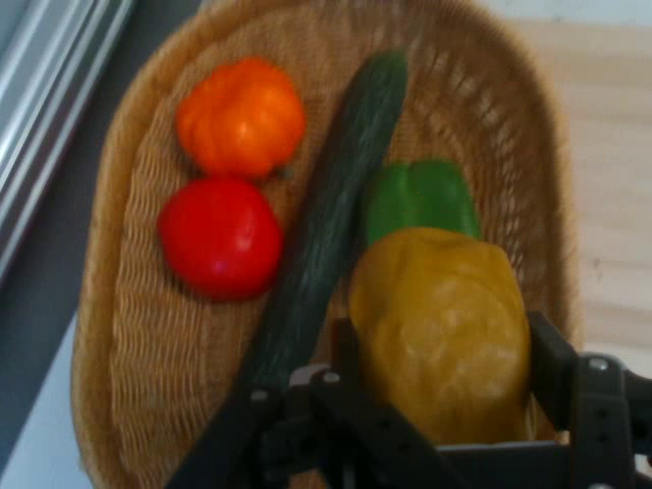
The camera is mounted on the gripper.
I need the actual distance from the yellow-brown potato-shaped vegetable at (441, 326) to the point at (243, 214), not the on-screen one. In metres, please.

0.216 m

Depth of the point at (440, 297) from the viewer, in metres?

0.159 m

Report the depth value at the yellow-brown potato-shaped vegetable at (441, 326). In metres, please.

0.156 m

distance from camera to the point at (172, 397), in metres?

0.363 m

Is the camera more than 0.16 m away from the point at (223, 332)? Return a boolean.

True

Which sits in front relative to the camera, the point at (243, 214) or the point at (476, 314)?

The point at (476, 314)

